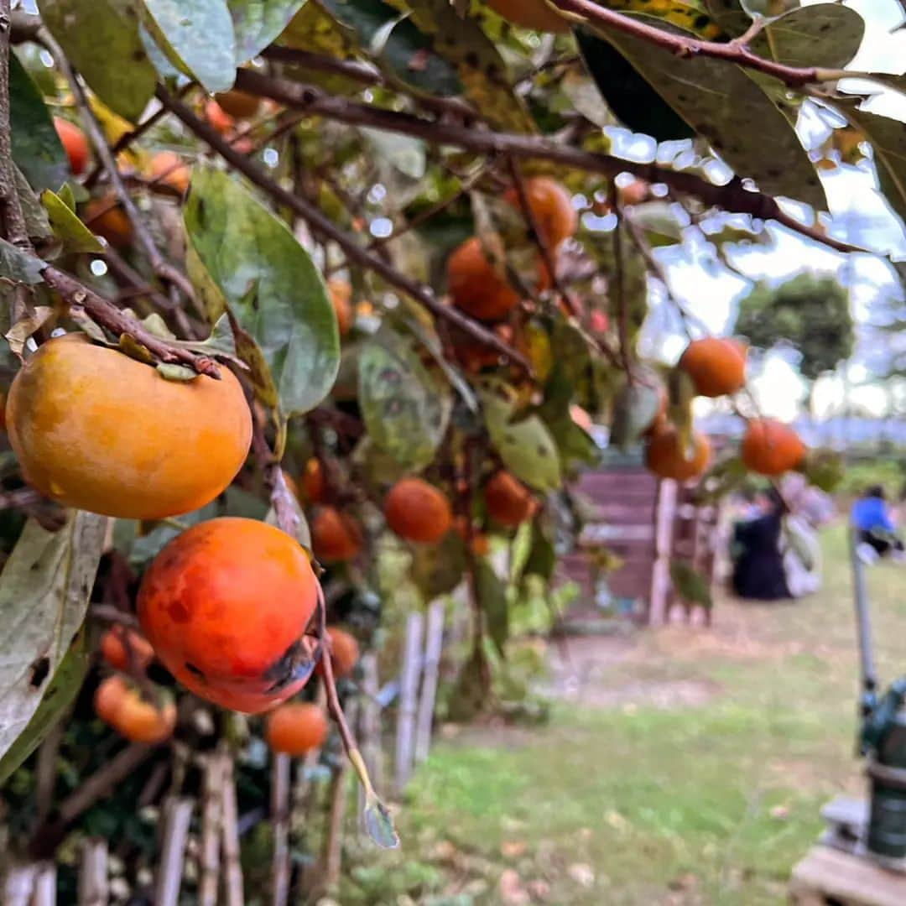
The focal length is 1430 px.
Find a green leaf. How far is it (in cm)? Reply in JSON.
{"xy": [265, 287], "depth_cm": 53.3}
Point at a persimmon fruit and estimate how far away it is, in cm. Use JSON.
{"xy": [124, 431], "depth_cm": 42.3}
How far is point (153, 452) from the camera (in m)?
0.428
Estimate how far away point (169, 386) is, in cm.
43.0
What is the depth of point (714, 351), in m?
0.789
